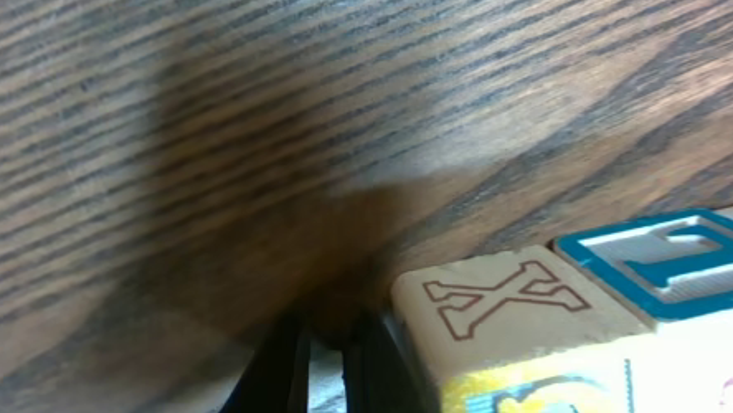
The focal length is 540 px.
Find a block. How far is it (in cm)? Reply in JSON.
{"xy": [524, 337], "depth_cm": 7.5}
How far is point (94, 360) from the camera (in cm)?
9.4
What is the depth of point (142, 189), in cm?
8.8
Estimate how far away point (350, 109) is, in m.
0.088
